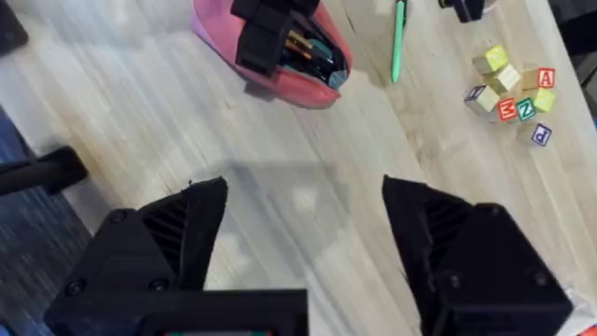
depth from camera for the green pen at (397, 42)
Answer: Roughly 49.7 centimeters from the viewpoint.
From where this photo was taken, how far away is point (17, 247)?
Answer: The depth is 120.3 centimeters.
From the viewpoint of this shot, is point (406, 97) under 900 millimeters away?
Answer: yes
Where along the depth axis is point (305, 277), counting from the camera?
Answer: It's roughly 50.8 centimeters from the lens.
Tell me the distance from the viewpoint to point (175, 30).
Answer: Approximately 44.7 centimeters.
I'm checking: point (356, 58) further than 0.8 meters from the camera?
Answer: no
